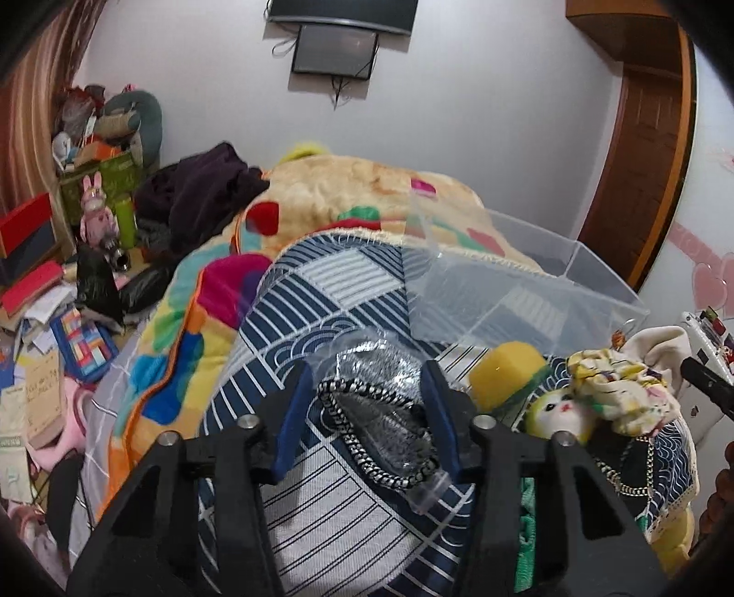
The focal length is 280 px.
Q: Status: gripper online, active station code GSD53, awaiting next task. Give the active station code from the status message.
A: Station code GSD53
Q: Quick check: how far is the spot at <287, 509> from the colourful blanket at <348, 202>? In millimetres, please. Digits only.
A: 623
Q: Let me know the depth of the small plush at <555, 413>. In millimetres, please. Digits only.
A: 123
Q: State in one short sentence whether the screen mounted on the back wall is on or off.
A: The screen on the wall is off.
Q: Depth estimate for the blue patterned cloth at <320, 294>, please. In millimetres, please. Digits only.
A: 225
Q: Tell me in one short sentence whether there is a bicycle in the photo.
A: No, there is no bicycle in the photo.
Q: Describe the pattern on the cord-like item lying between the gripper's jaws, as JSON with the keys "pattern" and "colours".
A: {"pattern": "checkered or braided", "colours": ["black", "white"]}
